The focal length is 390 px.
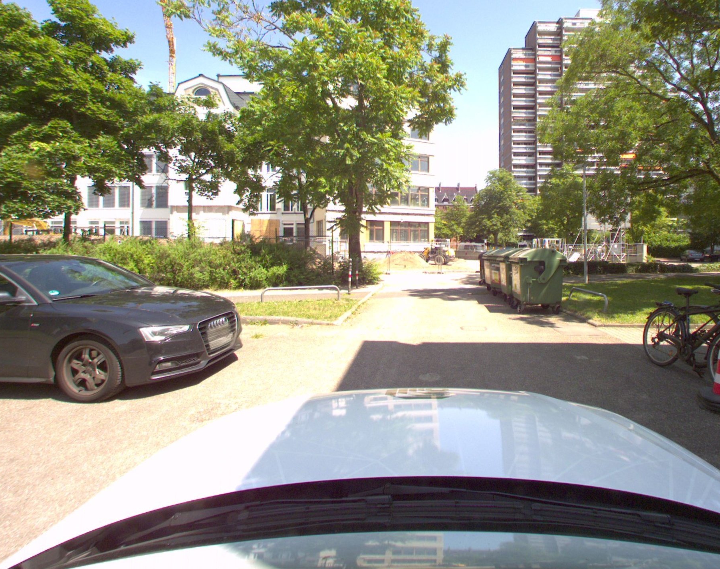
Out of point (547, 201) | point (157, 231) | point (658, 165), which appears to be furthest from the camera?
point (157, 231)

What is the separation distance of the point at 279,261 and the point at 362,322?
7377 mm

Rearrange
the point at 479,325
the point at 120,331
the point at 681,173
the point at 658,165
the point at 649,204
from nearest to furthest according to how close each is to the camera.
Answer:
the point at 120,331 → the point at 479,325 → the point at 681,173 → the point at 658,165 → the point at 649,204

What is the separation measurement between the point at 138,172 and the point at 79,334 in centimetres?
1133

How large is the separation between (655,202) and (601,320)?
15.8 metres

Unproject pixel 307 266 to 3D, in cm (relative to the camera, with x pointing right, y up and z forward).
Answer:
(-185, 68, 1473)

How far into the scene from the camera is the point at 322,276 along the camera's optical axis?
51.3ft

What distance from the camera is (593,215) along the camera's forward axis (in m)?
20.5

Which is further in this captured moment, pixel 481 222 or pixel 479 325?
pixel 481 222

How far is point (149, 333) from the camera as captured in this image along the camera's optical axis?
403cm

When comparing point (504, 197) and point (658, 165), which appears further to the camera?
point (504, 197)

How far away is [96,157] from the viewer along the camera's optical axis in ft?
44.9

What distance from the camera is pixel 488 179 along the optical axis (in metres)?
53.4

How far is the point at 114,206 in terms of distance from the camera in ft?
168

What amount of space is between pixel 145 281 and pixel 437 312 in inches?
216

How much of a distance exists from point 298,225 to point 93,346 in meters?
54.8

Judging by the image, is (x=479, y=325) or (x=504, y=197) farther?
(x=504, y=197)

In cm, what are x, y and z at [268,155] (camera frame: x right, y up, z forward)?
(-344, 489, 1502)

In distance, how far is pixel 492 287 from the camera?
11809 mm

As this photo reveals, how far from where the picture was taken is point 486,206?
52.5 meters

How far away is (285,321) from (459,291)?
7096 millimetres

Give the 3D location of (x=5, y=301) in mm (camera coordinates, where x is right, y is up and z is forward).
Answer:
(-3442, -135, 4371)

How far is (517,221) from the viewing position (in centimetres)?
4977
